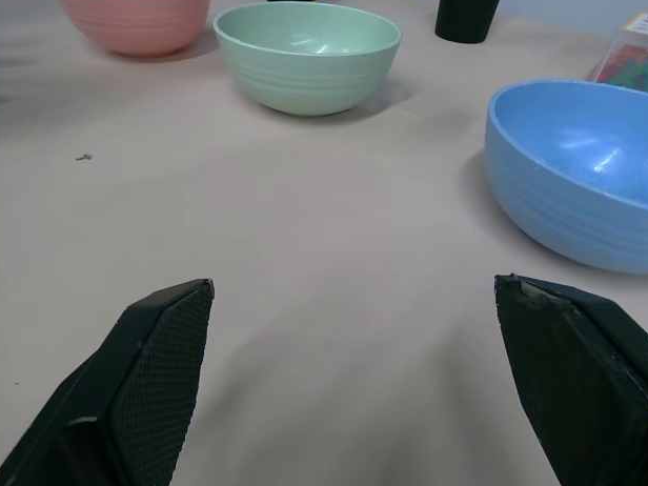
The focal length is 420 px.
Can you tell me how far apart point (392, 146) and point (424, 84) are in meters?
0.124

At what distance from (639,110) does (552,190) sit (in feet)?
0.422

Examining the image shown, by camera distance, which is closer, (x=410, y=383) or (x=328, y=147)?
(x=410, y=383)

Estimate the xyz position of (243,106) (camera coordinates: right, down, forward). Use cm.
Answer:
(-6.2, -10.4, 31.7)

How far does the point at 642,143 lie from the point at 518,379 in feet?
0.788

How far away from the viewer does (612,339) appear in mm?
65

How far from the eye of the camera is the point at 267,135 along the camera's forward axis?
289 mm

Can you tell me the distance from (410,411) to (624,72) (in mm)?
382

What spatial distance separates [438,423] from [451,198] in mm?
146

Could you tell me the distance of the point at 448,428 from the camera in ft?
0.451

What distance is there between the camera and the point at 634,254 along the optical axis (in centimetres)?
17.0

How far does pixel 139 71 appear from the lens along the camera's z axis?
0.356 metres

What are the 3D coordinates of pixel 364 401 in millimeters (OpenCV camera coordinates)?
(14, 55, 145)

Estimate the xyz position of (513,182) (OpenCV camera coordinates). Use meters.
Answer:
(0.086, -0.027, 0.189)

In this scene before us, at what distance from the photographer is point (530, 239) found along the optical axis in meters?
0.224

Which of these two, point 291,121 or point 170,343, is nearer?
point 170,343

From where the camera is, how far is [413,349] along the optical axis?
0.532 feet

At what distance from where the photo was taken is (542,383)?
0.258 ft

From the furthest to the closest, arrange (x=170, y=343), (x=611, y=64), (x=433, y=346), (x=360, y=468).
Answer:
(x=611, y=64) → (x=433, y=346) → (x=360, y=468) → (x=170, y=343)

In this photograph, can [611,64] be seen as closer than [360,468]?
No

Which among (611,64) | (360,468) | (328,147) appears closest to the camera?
(360,468)

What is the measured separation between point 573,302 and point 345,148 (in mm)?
223

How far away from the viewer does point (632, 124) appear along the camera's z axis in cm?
25.1
